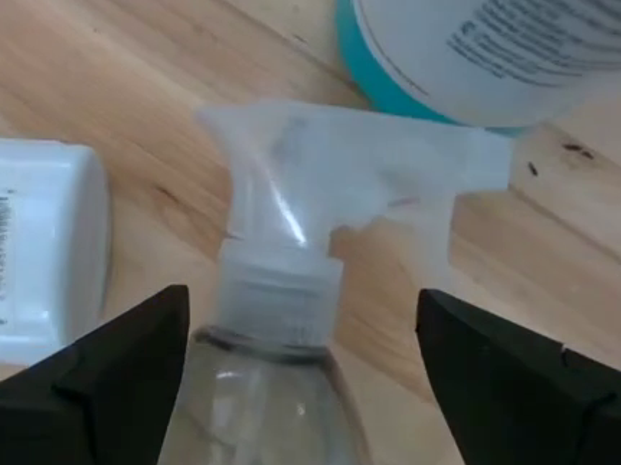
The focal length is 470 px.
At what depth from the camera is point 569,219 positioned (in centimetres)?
17.2

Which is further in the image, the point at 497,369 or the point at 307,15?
the point at 307,15

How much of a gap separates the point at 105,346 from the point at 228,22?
5.02 inches

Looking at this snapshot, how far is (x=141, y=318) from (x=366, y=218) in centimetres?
6.1

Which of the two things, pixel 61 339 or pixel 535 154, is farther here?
pixel 535 154

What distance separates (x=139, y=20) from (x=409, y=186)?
0.364 feet

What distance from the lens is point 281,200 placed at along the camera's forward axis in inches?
4.46

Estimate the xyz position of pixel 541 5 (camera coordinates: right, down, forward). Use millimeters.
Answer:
(37, -37, 80)

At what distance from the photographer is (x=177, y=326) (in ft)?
0.310

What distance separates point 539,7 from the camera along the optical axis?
0.081 meters

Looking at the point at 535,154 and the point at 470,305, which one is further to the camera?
the point at 535,154

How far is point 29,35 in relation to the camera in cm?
15.2

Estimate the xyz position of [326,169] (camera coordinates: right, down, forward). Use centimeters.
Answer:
(0.4, -1.6, 11.6)

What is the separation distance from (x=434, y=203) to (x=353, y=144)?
0.026 metres

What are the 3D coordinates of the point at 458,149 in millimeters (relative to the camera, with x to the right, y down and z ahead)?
(36, -21, 120)

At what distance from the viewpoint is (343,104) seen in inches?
6.46

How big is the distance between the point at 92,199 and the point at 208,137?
45mm

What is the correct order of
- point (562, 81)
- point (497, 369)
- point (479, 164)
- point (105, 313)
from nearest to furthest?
1. point (497, 369)
2. point (562, 81)
3. point (479, 164)
4. point (105, 313)

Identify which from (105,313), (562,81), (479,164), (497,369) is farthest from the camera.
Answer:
(105,313)

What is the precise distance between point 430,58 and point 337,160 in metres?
0.032

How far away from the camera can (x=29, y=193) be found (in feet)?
0.390

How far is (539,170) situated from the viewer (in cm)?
17.2

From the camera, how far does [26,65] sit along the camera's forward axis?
0.152 meters
